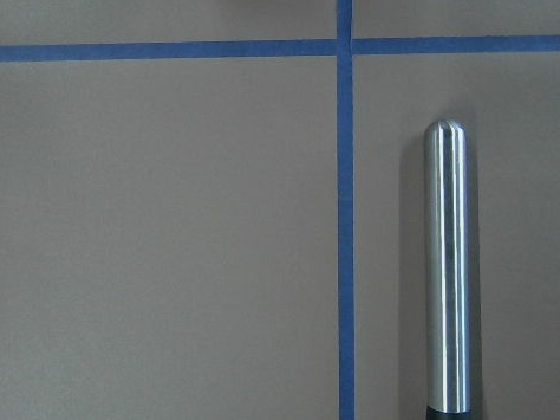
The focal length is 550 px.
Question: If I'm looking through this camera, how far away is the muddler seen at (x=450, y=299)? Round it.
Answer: about 33 centimetres

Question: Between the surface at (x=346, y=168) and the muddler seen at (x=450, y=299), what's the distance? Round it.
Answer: about 10 centimetres

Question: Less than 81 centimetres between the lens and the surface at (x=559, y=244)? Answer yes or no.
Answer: yes

